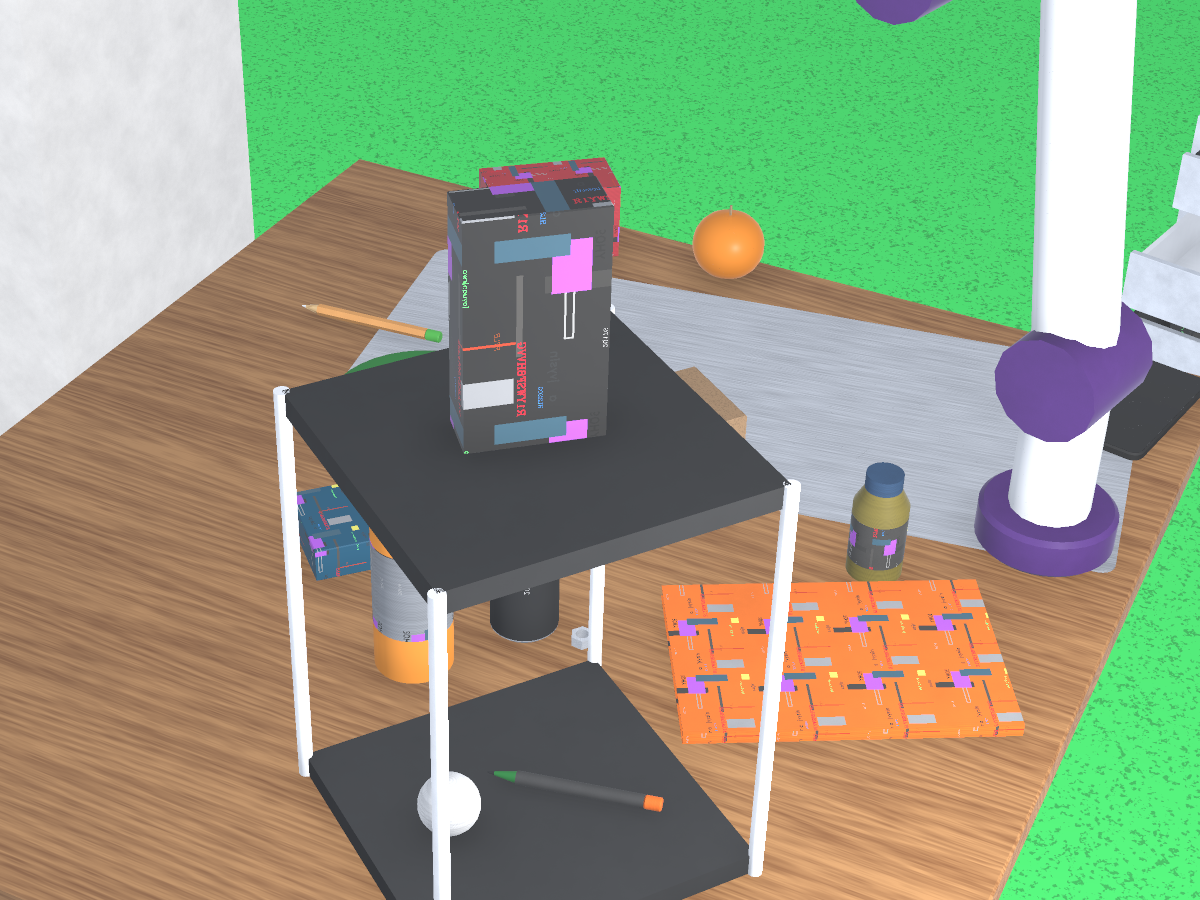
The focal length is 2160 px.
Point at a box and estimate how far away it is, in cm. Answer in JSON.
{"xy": [529, 312], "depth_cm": 124.4}
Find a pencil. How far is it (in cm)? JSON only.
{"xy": [376, 322], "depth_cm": 200.4}
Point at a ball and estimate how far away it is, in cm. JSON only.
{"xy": [459, 800], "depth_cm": 142.6}
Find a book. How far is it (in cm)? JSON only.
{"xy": [839, 662], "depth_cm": 162.0}
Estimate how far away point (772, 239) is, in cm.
401.1
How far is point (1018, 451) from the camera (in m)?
1.72
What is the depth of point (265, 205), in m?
4.06
